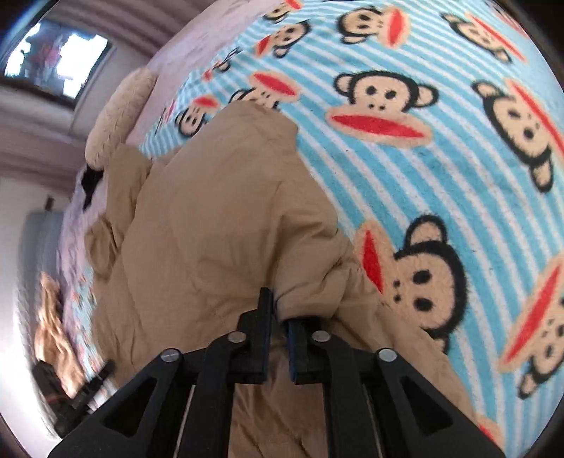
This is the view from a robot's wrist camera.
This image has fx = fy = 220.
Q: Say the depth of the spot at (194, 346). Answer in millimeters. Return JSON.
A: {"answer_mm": 142}
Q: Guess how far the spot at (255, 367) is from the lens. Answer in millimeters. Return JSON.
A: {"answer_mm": 68}
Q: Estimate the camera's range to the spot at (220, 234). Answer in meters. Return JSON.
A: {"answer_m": 0.13}
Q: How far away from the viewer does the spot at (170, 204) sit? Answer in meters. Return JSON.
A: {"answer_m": 0.17}
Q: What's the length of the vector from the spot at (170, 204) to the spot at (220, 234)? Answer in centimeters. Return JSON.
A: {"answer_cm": 7}
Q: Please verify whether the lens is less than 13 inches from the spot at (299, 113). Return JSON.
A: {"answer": true}
